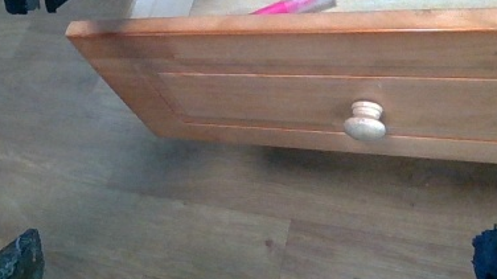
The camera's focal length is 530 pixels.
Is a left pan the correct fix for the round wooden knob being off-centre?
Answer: No.
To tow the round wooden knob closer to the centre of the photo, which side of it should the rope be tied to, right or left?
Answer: Left.
